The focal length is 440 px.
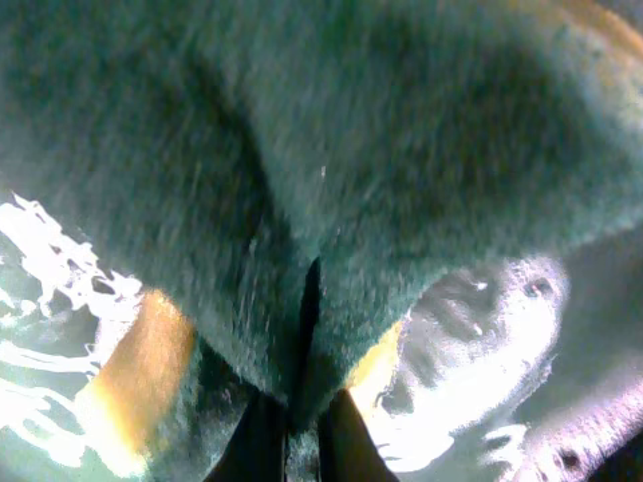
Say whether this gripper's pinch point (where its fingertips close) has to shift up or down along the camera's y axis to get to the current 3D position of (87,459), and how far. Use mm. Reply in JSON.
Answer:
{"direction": "down", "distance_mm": 31}

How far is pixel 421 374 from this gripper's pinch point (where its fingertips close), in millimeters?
27

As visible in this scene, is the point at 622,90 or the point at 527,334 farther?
the point at 527,334

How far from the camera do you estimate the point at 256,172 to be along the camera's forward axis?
0.259ft

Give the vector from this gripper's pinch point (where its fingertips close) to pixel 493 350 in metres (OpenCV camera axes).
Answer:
(0.042, -0.010, 0.003)

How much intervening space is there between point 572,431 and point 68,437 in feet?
0.441

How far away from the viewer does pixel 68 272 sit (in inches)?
3.67

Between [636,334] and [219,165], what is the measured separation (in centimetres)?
9.3

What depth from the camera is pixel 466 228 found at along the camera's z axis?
81mm

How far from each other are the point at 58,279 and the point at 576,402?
0.123 m

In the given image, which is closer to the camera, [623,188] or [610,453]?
[623,188]

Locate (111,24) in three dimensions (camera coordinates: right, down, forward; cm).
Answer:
(-3.4, -3.5, 6.8)

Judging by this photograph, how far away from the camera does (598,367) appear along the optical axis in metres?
0.099

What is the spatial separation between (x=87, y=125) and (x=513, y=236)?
0.082 metres

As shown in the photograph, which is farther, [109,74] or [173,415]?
[173,415]

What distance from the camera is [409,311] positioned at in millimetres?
93

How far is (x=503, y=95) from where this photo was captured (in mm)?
69

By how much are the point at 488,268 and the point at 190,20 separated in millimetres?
71

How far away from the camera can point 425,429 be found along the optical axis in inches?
4.30

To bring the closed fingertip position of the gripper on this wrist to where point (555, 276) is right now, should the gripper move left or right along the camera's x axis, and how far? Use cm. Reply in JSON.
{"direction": "right", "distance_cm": 5.0}

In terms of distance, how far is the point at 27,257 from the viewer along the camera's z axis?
9.2 centimetres

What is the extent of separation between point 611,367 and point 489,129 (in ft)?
0.216

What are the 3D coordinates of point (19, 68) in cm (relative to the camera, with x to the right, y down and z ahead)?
(-5.1, -2.9, 7.2)

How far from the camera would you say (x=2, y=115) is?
7.6 cm

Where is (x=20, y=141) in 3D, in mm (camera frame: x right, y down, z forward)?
(-56, -19, 79)
